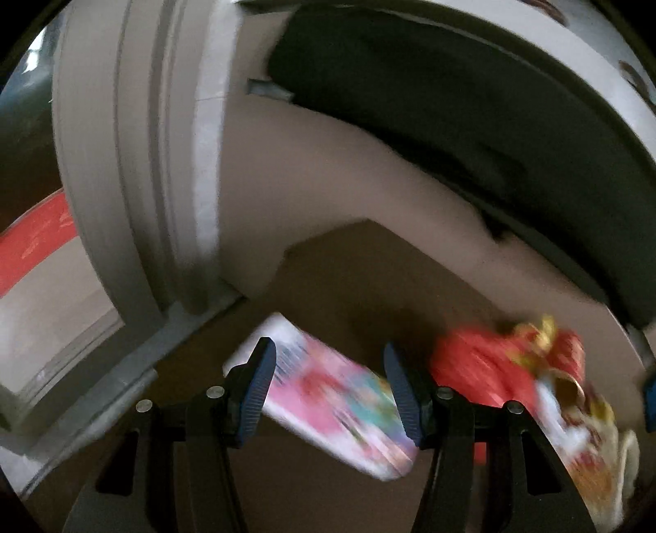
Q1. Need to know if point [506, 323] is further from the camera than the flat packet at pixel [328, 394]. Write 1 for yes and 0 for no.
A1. 1

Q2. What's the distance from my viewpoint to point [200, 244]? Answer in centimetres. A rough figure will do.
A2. 53 centimetres

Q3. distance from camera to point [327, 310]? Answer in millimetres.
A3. 195 millimetres

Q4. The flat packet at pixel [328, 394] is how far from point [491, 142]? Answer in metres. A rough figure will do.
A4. 0.24 metres

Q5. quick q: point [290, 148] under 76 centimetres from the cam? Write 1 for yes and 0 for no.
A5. 1

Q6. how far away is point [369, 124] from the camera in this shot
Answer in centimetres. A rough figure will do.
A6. 23 centimetres

